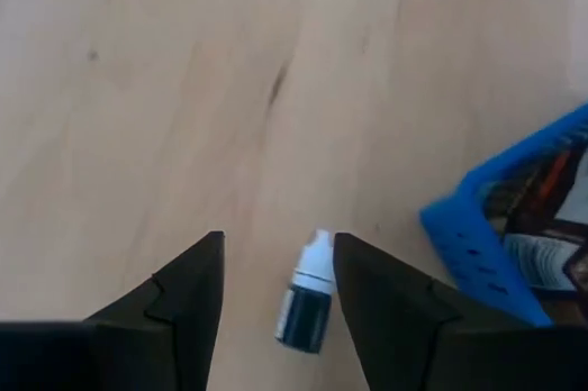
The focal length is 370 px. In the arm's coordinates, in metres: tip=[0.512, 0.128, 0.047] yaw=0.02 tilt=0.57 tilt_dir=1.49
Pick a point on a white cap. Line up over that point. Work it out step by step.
White cap: pixel (314, 278)
Going straight down, the gripper lands at: (265, 253)
Error right in the image ~ 0.020 m
Error up in the image ~ -0.010 m
Image right, in the arm's axes = (cos(yaw), sin(yaw)) = (cos(0.02), sin(0.02)) = (1.000, 0.020)
Image up, in the arm's axes = (-sin(yaw), cos(yaw)) = (-0.020, 1.000)
Move = error right * image right + error up * image up = 0.020 * (1.000, 0.020) + (-0.010) * (-0.020, 1.000) = (0.020, -0.010) m
Target = tip + move = (0.512, 0.128) + (0.020, -0.010) = (0.532, 0.118) m
Length of the move = sqrt(0.020**2 + (-0.010)**2) = 0.022 m
Already lined up (within 0.02 m)? 0.022 >= 0.02, so no
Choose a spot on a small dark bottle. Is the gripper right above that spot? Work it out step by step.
Small dark bottle: pixel (307, 300)
Going straight down, the gripper lands at: (265, 253)
Error right in the image ~ 0.016 m
Error up in the image ~ -0.019 m
Image right, in the arm's axes = (cos(yaw), sin(yaw)) = (cos(0.02), sin(0.02)) = (1.000, 0.020)
Image up, in the arm's axes = (-sin(yaw), cos(yaw)) = (-0.020, 1.000)
Move = error right * image right + error up * image up = 0.016 * (1.000, 0.020) + (-0.019) * (-0.020, 1.000) = (0.016, -0.019) m
Target = tip + move = (0.512, 0.128) + (0.016, -0.019) = (0.528, 0.109) m
Length of the move = sqrt(0.016**2 + (-0.019)**2) = 0.025 m
Lined up (within 0.02 m)? 0.025 >= 0.02, so no
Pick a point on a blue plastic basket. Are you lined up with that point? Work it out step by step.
Blue plastic basket: pixel (464, 238)
Going straight down, the gripper lands at: (265, 253)
Error right in the image ~ 0.069 m
Error up in the image ~ 0.005 m
Image right, in the arm's axes = (cos(yaw), sin(yaw)) = (cos(0.02), sin(0.02)) = (1.000, 0.020)
Image up, in the arm's axes = (-sin(yaw), cos(yaw)) = (-0.020, 1.000)
Move = error right * image right + error up * image up = 0.069 * (1.000, 0.020) + 0.005 * (-0.020, 1.000) = (0.069, 0.006) m
Target = tip + move = (0.512, 0.128) + (0.069, 0.006) = (0.581, 0.134) m
Length of the move = sqrt(0.069**2 + 0.006**2) = 0.069 m
Lined up (within 0.02 m)? 0.069 >= 0.02, so no
